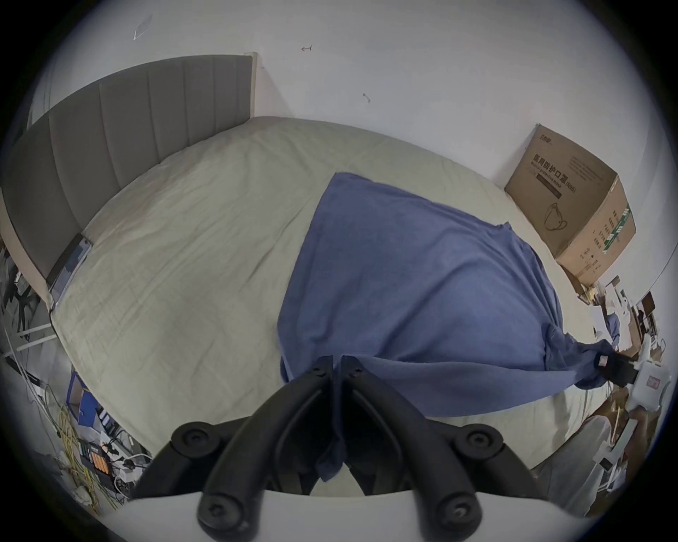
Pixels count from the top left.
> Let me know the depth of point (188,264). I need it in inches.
8.5 in
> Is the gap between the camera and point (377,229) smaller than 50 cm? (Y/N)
Y
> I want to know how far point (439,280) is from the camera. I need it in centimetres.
27.5 cm
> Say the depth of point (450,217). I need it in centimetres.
40.1 cm
